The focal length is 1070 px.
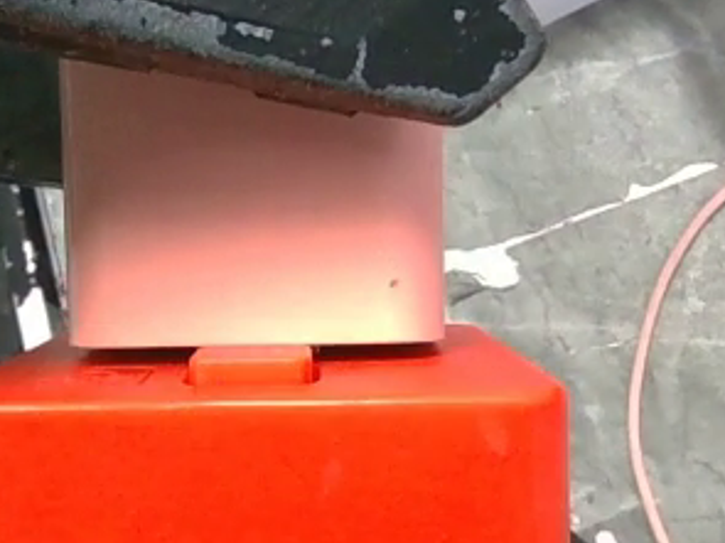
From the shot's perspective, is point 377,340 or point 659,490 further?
point 659,490

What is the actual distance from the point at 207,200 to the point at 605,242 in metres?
0.19

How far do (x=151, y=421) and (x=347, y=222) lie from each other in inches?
1.25

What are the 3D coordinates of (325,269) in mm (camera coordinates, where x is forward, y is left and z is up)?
(111, 4, 0)

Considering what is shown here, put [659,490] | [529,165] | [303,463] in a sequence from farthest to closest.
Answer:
[529,165] > [659,490] > [303,463]

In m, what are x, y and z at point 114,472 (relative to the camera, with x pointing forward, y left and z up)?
(0.092, 0.022, -0.018)

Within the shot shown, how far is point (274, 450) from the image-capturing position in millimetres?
93

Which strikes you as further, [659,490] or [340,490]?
[659,490]

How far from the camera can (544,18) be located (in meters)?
0.30

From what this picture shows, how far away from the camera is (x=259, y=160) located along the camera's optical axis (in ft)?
0.36

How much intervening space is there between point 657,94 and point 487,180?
4.9cm

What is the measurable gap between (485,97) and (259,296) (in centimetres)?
3.1

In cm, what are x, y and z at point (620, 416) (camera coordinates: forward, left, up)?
(27.6, -6.6, -3.8)

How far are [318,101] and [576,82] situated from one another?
0.707 ft

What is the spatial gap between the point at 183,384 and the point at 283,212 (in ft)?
0.07

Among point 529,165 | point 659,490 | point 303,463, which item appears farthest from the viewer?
point 529,165

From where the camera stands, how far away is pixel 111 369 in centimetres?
10.8

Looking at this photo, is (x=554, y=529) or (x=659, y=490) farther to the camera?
(x=659, y=490)

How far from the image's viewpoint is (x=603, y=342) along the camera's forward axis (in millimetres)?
282

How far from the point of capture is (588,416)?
0.28 meters

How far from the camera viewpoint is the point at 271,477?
0.304 feet

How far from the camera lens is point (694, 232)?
28.1cm

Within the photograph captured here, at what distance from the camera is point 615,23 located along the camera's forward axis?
0.30 metres
